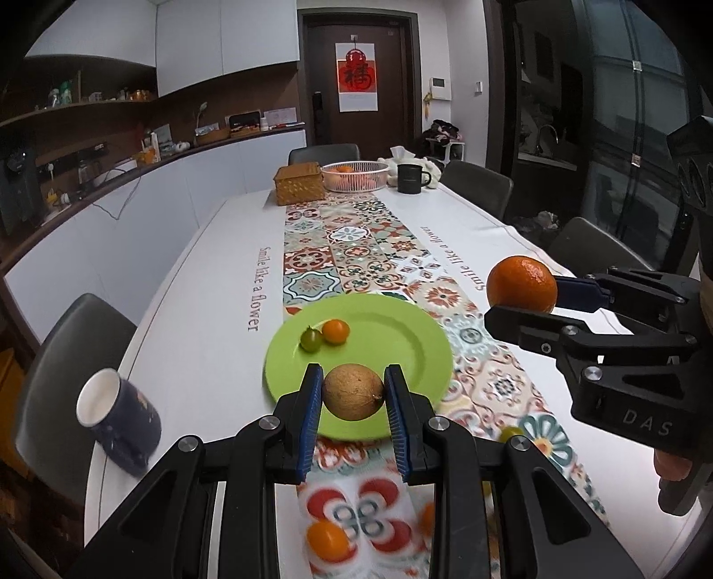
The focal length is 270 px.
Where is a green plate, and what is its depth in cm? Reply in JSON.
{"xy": [392, 330], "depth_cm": 35.7}
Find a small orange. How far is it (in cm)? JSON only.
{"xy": [521, 282], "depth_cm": 11.2}
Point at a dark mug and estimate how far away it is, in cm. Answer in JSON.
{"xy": [409, 179], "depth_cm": 84.1}
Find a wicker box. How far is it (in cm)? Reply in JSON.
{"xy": [298, 184], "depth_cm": 80.5}
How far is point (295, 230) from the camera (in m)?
0.66
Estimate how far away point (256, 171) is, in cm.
166.8
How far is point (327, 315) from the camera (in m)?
0.38
